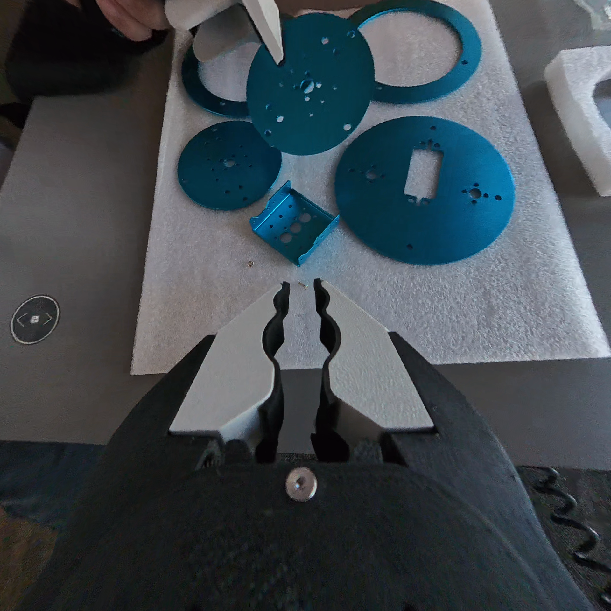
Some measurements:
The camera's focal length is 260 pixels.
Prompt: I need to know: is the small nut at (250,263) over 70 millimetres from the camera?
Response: Yes.

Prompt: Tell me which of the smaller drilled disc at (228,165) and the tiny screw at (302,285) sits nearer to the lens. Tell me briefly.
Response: The tiny screw is in front.

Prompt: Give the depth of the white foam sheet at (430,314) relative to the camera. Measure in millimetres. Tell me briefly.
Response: Roughly 156 millimetres from the viewpoint.

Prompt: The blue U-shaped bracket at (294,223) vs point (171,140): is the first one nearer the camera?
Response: Yes.

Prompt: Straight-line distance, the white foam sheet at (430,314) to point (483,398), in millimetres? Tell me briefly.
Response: I'd say 54 millimetres.

